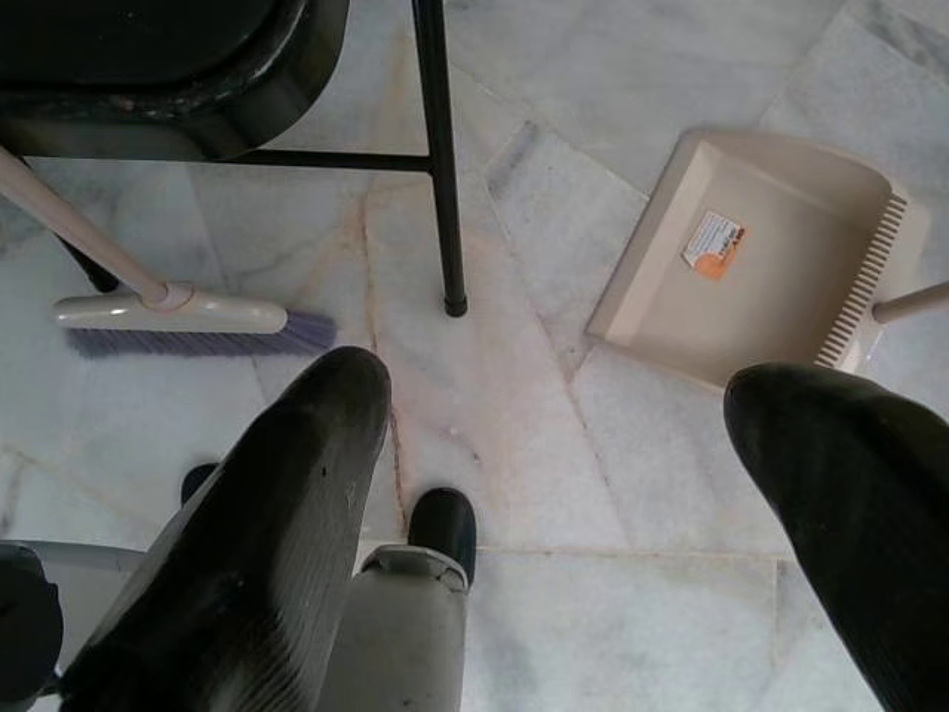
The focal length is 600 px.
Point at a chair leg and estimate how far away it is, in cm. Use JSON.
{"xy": [441, 165], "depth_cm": 48.6}
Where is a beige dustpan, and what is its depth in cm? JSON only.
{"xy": [756, 252], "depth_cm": 63.3}
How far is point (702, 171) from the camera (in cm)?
65.0
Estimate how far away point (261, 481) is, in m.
0.06
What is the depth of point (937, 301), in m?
0.47
